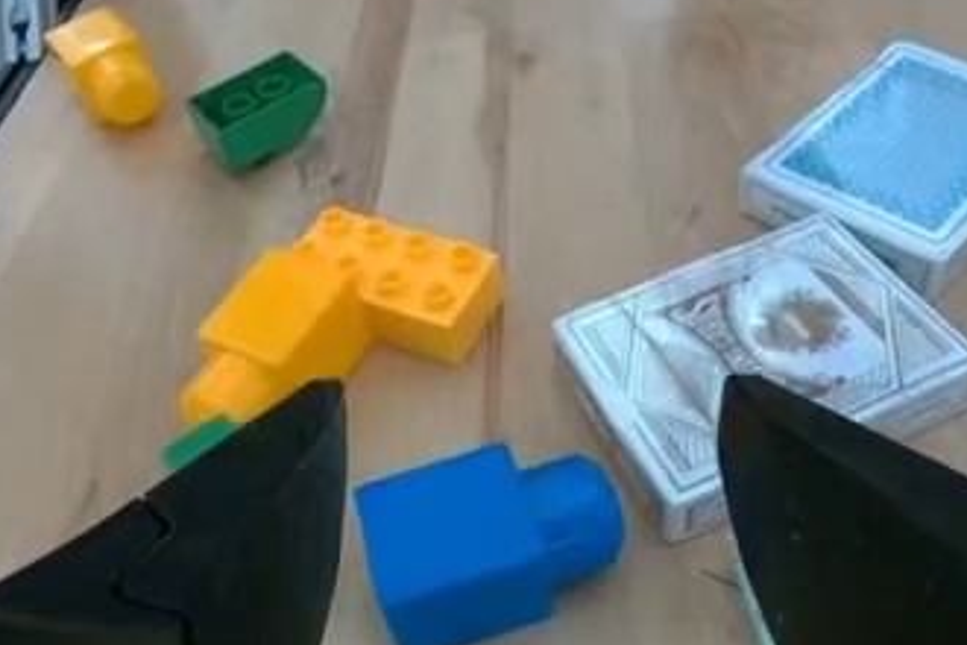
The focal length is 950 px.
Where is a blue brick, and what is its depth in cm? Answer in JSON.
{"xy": [487, 535], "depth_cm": 20.9}
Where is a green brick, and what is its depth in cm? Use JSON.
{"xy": [253, 112], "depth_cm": 36.0}
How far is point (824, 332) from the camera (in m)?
0.247
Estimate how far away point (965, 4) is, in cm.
37.1
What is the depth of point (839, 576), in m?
0.079
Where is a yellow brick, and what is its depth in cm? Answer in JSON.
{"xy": [429, 279], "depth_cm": 28.3}
